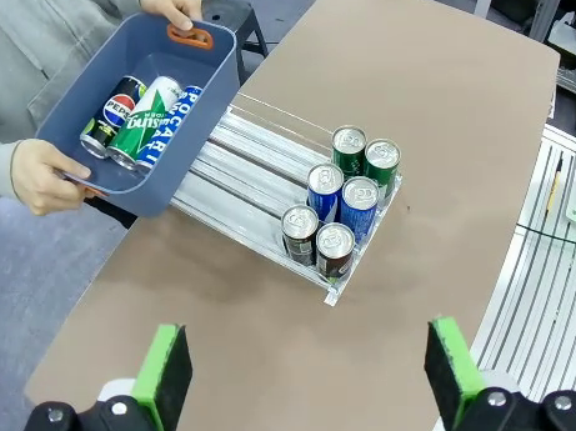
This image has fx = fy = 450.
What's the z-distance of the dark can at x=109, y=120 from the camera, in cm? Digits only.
63.3
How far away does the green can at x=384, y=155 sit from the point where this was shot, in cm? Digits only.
64.0
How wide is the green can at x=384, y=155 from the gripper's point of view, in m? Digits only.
0.045
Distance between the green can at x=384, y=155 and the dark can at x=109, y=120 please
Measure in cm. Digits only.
41.5
